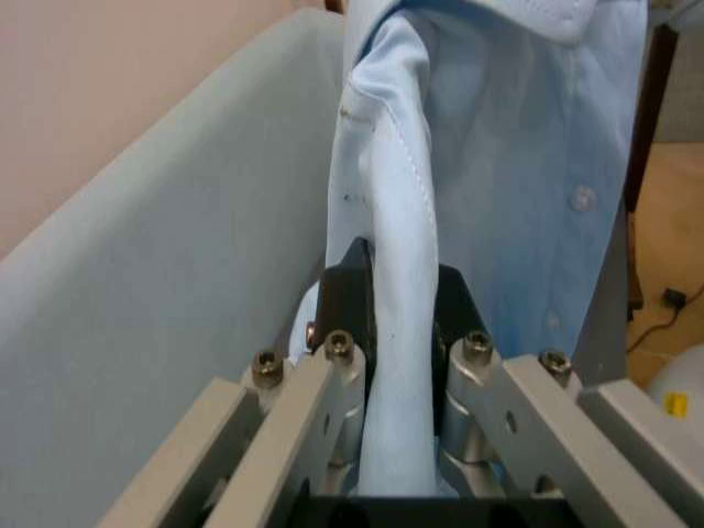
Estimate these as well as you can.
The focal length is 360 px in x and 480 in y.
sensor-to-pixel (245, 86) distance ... 26.9 inches
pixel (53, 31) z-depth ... 20.8 inches
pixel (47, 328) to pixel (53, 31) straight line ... 13.2 inches
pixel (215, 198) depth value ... 25.2 inches
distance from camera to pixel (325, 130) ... 34.5 inches
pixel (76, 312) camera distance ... 18.6 inches
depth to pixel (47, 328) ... 17.7 inches
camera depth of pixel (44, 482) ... 17.8 inches
